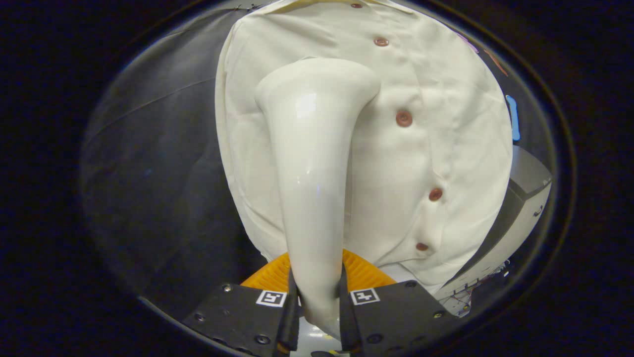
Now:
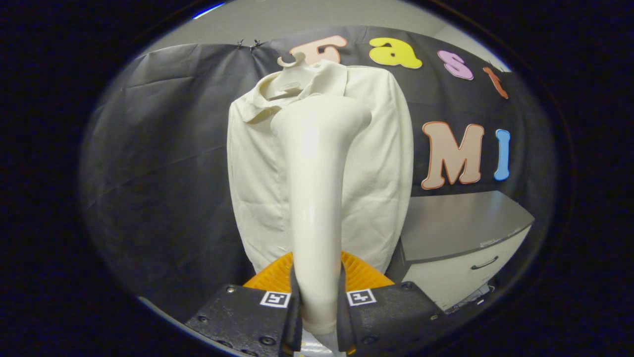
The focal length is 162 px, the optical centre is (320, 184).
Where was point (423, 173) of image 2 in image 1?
hidden
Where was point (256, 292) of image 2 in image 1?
on the gripper
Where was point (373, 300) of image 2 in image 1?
on the gripper
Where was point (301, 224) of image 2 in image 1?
moved
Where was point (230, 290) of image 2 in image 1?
on the gripper
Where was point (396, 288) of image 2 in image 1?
on the gripper
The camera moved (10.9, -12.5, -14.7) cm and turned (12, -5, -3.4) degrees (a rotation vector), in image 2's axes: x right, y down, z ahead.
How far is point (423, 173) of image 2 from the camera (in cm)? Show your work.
In image 1: hidden, so can't triangulate
Depth by eye ≈ 54.5 cm
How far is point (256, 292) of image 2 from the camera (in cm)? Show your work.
In image 1: it moves with the camera, so can't triangulate
Depth by eye ≈ 6.1 cm
